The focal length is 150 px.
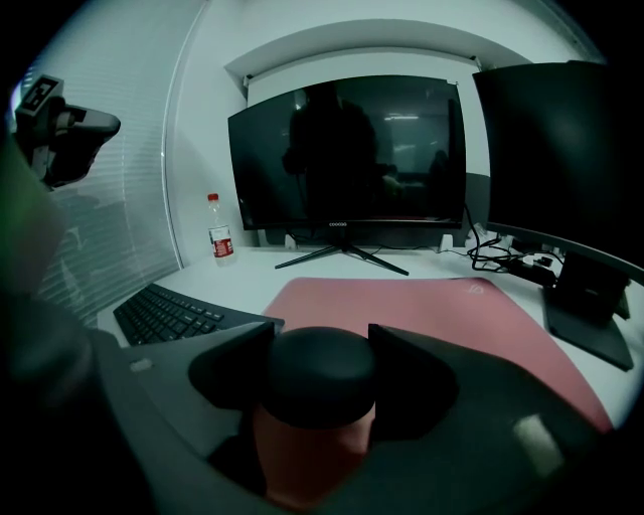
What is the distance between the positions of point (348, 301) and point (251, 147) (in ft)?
1.49

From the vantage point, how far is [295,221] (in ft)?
1.33

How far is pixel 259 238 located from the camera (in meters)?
0.62

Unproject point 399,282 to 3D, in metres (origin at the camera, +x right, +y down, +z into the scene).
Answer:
(0.155, 0.056, 0.282)

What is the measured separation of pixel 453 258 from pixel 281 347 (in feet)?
1.64

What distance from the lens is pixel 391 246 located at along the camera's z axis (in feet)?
1.54

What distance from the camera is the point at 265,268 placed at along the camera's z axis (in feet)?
1.34

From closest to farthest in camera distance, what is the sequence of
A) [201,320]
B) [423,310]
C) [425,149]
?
[201,320] < [423,310] < [425,149]

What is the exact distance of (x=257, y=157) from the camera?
1.162 ft

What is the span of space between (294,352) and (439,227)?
1.273ft

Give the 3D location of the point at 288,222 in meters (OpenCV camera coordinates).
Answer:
(-0.094, -0.087, 0.412)

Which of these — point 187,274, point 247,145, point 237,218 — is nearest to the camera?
point 247,145

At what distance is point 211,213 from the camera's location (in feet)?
1.30

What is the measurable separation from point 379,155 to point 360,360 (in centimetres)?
35.7

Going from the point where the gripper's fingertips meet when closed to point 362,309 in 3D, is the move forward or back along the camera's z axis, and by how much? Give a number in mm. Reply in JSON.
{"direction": "forward", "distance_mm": 115}

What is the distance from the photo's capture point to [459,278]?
26.4 cm

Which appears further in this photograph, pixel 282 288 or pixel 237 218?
pixel 237 218

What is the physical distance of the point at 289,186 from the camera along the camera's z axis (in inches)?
14.46

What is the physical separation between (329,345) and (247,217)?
1.525ft

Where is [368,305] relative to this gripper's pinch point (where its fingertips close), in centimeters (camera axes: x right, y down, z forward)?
(8.1, 2.9, 12.3)

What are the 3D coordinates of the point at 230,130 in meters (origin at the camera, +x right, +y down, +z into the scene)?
(-0.270, -0.367, 0.335)

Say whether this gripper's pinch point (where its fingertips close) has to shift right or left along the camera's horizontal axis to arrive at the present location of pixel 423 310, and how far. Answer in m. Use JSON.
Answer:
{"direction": "right", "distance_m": 0.160}

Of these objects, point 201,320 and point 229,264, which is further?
point 229,264

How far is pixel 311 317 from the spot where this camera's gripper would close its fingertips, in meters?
0.12

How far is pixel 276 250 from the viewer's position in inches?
21.82

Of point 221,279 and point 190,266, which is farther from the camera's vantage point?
point 190,266

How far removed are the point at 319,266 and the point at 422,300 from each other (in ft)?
0.83
